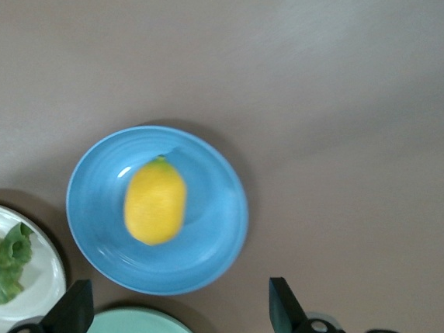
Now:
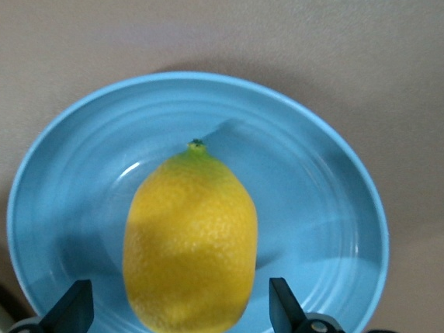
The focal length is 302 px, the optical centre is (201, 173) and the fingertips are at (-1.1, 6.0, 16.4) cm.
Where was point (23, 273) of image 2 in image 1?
[72, 222]
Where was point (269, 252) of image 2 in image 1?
[195, 214]
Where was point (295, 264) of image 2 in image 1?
[207, 221]
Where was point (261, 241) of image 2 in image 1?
[192, 207]
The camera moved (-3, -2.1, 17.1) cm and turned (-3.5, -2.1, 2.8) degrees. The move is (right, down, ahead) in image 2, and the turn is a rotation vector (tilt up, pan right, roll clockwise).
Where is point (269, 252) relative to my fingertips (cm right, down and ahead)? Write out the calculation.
In image 1: (195, 214)
Lens distortion: small
With the camera's turn undone = (195, 214) rotated by (3.5, 2.1, -2.8) degrees = (208, 195)
Disparity in x = 208 − 269 = -61 px
Pixels from centre = 208 − 201 = 7 px
Depth = (focal length × move right − pixels from centre × move ahead) / disparity = (302 × (-3) − 7 × 17.1) / (-61) = (-906 − 119.7) / (-61) = -1025.7 / (-61) = 16.8 cm
Right of the camera = (x − centre x) × depth / focal length = (269 − 201) × 16.8 / 302 = 3.8 cm
Down from the camera = (y − centre y) × depth / focal length = (252 − 173) × 16.8 / 302 = 4.4 cm
From the fingertips = (right, down, depth) − fingertips = (3.8, 4.4, 16.8) − (-1.1, 6.0, 16.4) = (4.9, -1.6, 0.4) cm
If I closed now, would that point be between the fingertips? maybe
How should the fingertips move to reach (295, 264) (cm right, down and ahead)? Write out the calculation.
In image 1: (207, 221)
Lens distortion: small
With the camera's turn undone = (207, 221) rotated by (3.5, 2.1, -2.8) degrees = (220, 202)
Disparity in x = 220 − 295 = -75 px
Pixels from centre = 220 − 201 = 19 px
Depth = (focal length × move right − pixels from centre × move ahead) / disparity = (302 × (-3) − 19 × 17.1) / (-75) = (-906 − 324.9) / (-75) = -1230.9 / (-75) = 16.4 cm
Right of the camera = (x − centre x) × depth / focal length = (295 − 201) × 16.4 / 302 = 5.1 cm
Down from the camera = (y − centre y) × depth / focal length = (264 − 173) × 16.4 / 302 = 4.9 cm
From the fingertips = (right, down, depth) − fingertips = (5.1, 4.9, 16.4) − (-1.1, 6.0, 16.4) = (6.2, -1.1, 0.0) cm
If I closed now, would that point be between the fingertips? no
